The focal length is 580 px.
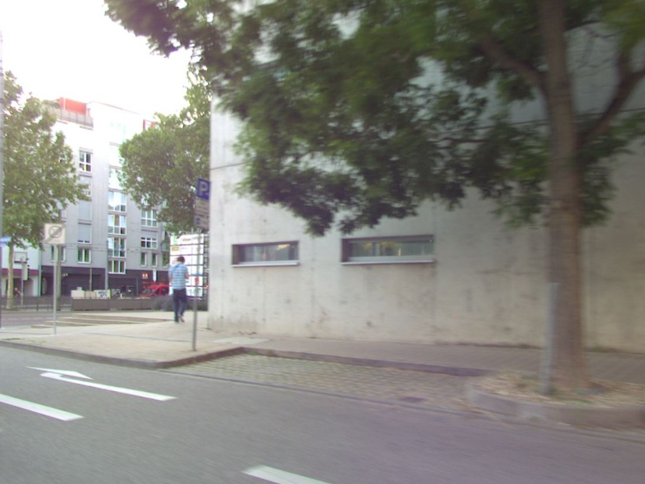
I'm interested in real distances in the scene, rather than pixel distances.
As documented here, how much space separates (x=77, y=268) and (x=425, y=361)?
64488mm

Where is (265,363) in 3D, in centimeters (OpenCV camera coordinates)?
(-110, 226, 1097)

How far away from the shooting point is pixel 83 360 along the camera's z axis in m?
11.7

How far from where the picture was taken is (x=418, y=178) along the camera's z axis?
8552 millimetres

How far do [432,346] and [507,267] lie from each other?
6.70ft

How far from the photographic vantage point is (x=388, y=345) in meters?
11.9

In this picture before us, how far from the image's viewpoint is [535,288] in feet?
36.1

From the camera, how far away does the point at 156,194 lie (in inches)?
1978

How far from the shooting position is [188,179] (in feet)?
163

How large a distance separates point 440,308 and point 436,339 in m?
0.61

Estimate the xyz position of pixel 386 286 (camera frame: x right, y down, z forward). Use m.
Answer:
(1.32, 0.92, 12.28)

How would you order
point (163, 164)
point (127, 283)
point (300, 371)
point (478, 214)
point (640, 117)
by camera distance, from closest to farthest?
1. point (640, 117)
2. point (300, 371)
3. point (478, 214)
4. point (163, 164)
5. point (127, 283)

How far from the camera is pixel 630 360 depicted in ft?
31.3

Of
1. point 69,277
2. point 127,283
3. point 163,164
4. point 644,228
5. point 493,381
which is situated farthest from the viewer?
point 127,283

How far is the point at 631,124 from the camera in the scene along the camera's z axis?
21.4 ft

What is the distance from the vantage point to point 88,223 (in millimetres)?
68152

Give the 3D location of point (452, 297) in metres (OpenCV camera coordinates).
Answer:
(2.52, 1.08, 11.64)

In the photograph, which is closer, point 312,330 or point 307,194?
point 307,194

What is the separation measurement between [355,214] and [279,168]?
10.5 feet

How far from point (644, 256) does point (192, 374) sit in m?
7.99

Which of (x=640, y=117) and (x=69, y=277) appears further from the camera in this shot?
(x=69, y=277)

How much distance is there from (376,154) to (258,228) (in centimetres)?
620

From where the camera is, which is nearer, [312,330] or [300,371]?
[300,371]
